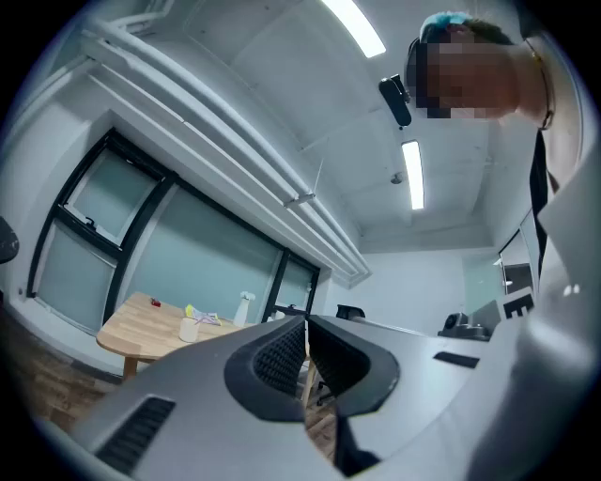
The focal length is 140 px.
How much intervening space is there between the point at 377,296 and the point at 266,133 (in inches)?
129.23

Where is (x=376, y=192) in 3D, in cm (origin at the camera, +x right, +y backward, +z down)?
(137.6, -237.2, -93.6)

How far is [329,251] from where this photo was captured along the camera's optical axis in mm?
2263

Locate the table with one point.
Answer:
[131, 333]

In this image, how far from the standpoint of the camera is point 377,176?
2.071m

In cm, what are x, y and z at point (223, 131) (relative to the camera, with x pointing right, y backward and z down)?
(-57.2, -80.2, -81.1)

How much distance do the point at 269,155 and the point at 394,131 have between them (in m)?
1.729

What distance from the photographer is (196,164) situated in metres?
0.938

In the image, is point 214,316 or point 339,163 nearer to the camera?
point 214,316

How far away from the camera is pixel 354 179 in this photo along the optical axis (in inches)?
88.80

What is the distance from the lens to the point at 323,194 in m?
2.209

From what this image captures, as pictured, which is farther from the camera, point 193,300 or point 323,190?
point 323,190

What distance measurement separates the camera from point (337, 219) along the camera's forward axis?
249.8cm

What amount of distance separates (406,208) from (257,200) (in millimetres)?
2823

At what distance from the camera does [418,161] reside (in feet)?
4.032

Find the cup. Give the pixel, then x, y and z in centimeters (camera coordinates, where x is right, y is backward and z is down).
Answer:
(189,329), at (-47.6, -44.6, 36.8)

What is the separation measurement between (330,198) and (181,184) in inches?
82.88

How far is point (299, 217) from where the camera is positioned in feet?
5.462

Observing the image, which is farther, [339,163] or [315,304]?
[315,304]
